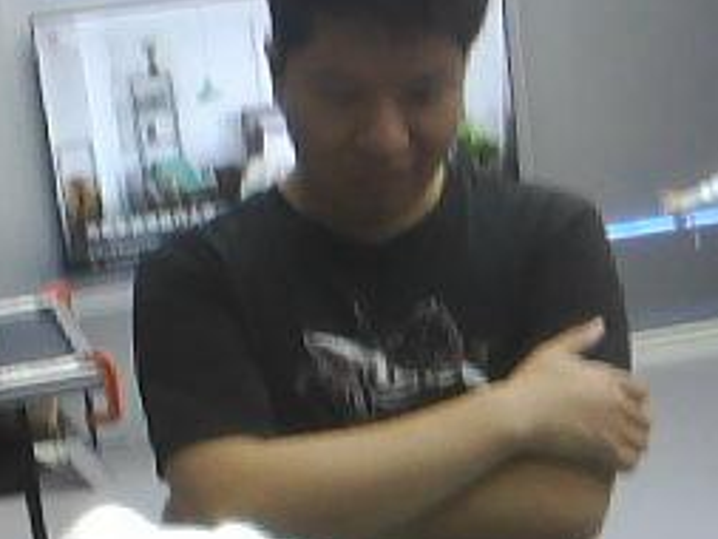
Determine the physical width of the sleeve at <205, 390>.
0.085m
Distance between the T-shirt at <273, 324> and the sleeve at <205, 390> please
0.082m
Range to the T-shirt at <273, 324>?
1.052m
